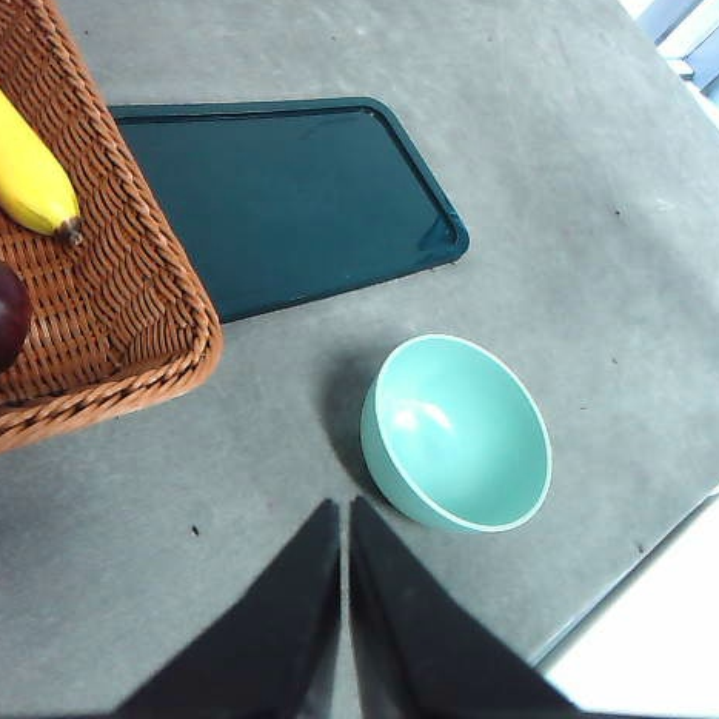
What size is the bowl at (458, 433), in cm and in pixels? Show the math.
Physical size: about 11.8 cm
Edges: (456, 337), (456, 530)
Apparent size = 530 - 337 = 193 px
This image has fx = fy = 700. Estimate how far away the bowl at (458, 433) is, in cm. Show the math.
Depth = focal length * physical size / apparent size = 700 * 11.8 / 193 = 42.8 cm
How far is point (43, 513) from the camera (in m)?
0.325
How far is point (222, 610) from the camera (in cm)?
34.2
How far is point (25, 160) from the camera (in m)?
0.351
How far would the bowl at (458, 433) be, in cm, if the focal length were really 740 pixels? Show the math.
Depth = focal length * physical size / apparent size = 740 * 11.8 / 193 = 45.2 cm
